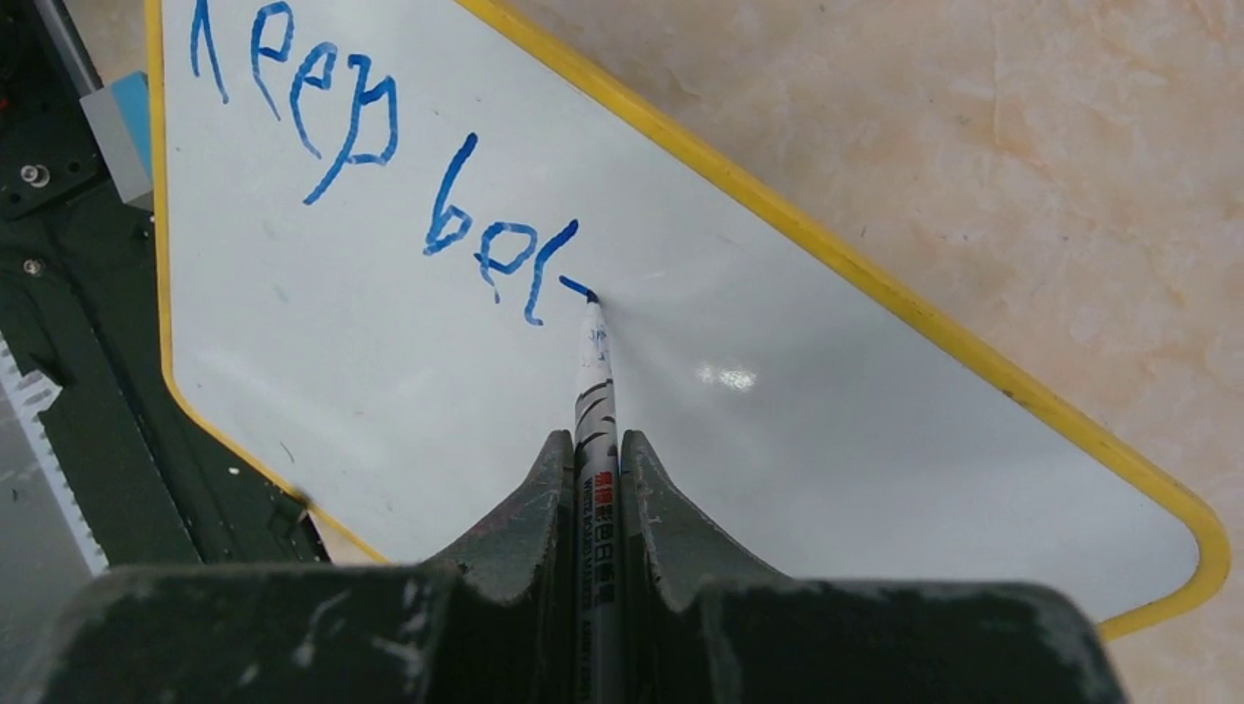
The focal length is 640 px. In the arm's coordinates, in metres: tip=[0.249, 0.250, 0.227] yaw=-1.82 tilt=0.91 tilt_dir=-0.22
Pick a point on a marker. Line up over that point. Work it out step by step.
Marker: at (597, 492)
Spot straight below the gripper: (622, 408)
Gap right in the picture ≈ 0.001 m
Gap up in the picture ≈ -0.003 m
Picture right, in the arm's axes = (cos(yaw), sin(yaw)) = (cos(-1.82), sin(-1.82)) = (-0.247, -0.969)
Picture up, in the arm's axes = (-sin(yaw), cos(yaw)) = (0.969, -0.247)
Move = gap right * picture right + gap up * picture up = 0.001 * (-0.247, -0.969) + (-0.003) * (0.969, -0.247) = (-0.003, 0.000) m
Goal = tip + move = (0.249, 0.250) + (-0.003, 0.000) = (0.246, 0.250) m
Distance to move = sqrt((-0.003)^2 + 0.000^2) = 0.003 m
Lined up already (within 0.02 m)? 0.003 < 0.02, so yes
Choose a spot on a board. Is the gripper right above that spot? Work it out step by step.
Board: at (417, 175)
Spot straight below the gripper: (622, 408)
Gap right in the picture ≈ -0.061 m
Gap up in the picture ≈ 0.077 m
Picture right, in the arm's axes = (cos(yaw), sin(yaw)) = (cos(-1.82), sin(-1.82)) = (-0.247, -0.969)
Picture up, in the arm's axes = (-sin(yaw), cos(yaw)) = (0.969, -0.247)
Move = gap right * picture right + gap up * picture up = -0.061 * (-0.247, -0.969) + 0.077 * (0.969, -0.247) = (0.090, 0.040) m
Goal = tip + move = (0.249, 0.250) + (0.090, 0.040) = (0.339, 0.290) m
Distance to move = sqrt(0.090^2 + 0.040^2) = 0.098 m
Lined up (within 0.02 m)? 0.098 >= 0.02, so no
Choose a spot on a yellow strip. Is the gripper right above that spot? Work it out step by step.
Yellow strip: at (559, 57)
Spot straight below the gripper: (622, 408)
Gap right in the picture ≈ -0.013 m
Gap up in the picture ≈ 0.095 m
Picture right, in the arm's axes = (cos(yaw), sin(yaw)) = (cos(-1.82), sin(-1.82)) = (-0.247, -0.969)
Picture up, in the arm's axes = (-sin(yaw), cos(yaw)) = (0.969, -0.247)
Move = gap right * picture right + gap up * picture up = -0.013 * (-0.247, -0.969) + 0.095 * (0.969, -0.247) = (0.095, -0.011) m
Goal = tip + move = (0.249, 0.250) + (0.095, -0.011) = (0.344, 0.239) m
Distance to move = sqrt(0.095^2 + (-0.011)^2) = 0.096 m
Lined up (within 0.02 m)? 0.096 >= 0.02, so no
